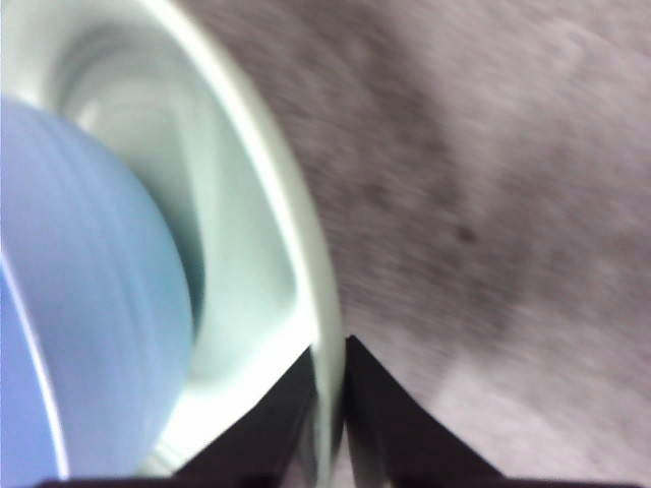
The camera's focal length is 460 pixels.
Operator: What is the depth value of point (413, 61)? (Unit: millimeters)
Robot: about 112 millimeters
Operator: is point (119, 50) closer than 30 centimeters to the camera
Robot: yes
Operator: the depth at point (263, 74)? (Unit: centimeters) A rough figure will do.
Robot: about 14 centimeters
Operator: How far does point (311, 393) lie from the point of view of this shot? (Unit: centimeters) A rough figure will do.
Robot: about 9 centimeters
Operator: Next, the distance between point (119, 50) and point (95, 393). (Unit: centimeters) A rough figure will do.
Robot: about 11 centimeters
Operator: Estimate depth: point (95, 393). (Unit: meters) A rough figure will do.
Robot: about 0.10 meters
